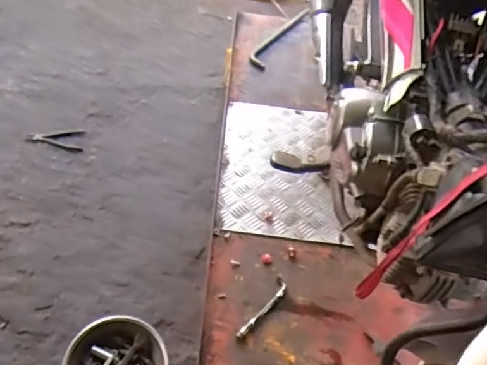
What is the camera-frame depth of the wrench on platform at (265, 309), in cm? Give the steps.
Edge pixels: (284, 281), (240, 341)
Actual size across the line of sight: about 15.6 cm
Apparent size = sqrt((284 - 240)^2 + (341 - 281)^2) = 74 px
Focal length: about 490 px
Distance from the camera = focal length * actual size / apparent size = 490 * 15.6 / 74 = 103.3 cm
